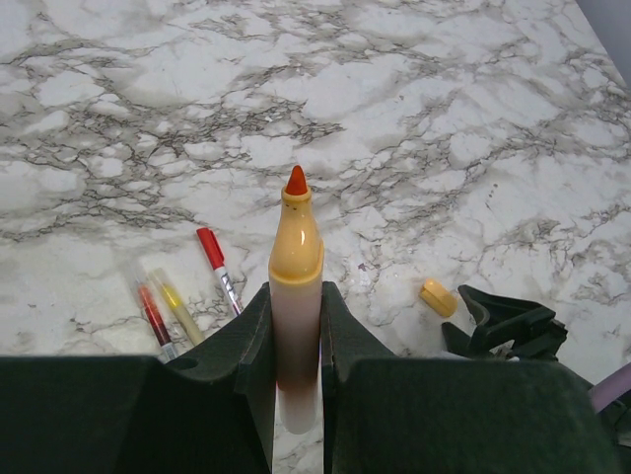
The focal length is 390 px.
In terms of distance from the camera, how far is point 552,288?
0.464 m

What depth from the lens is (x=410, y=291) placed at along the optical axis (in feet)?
1.347

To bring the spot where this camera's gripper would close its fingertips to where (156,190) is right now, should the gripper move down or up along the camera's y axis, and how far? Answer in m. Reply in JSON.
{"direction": "up", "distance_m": 0.069}

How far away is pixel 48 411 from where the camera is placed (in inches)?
1.22

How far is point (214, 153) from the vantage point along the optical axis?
0.405 m

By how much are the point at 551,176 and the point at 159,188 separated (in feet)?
1.657

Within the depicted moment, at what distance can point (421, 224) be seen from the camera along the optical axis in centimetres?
44.4

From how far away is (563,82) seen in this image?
61.4 centimetres

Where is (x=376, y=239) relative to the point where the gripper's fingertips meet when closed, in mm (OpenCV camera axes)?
(69, -21, 272)

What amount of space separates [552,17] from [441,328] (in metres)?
0.622

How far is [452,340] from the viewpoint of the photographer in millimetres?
378

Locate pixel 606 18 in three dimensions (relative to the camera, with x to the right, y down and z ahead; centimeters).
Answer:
(52.6, -40.7, 69.9)

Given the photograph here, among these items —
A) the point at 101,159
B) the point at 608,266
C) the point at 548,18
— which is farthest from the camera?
the point at 548,18

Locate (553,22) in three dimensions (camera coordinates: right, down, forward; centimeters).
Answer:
(41.0, -38.3, 66.7)

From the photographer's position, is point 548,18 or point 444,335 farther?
point 548,18

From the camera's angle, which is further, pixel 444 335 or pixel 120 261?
pixel 444 335

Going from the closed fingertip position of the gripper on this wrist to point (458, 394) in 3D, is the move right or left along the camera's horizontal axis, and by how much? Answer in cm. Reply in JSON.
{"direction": "right", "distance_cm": 1.8}

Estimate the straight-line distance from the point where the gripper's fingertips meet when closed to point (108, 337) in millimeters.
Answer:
248

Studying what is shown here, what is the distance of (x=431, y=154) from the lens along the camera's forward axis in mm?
484

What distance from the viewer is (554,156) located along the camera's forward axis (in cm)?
54.7

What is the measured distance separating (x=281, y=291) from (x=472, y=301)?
28.9 centimetres

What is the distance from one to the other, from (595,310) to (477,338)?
11.37 inches

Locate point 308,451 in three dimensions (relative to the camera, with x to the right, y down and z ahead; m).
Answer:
(-0.002, 0.030, 0.056)

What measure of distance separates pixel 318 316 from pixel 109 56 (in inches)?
17.10

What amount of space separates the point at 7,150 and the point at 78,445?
0.428 meters

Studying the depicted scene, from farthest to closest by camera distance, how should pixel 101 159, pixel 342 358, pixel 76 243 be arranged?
pixel 101 159 > pixel 76 243 > pixel 342 358

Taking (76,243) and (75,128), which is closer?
(76,243)
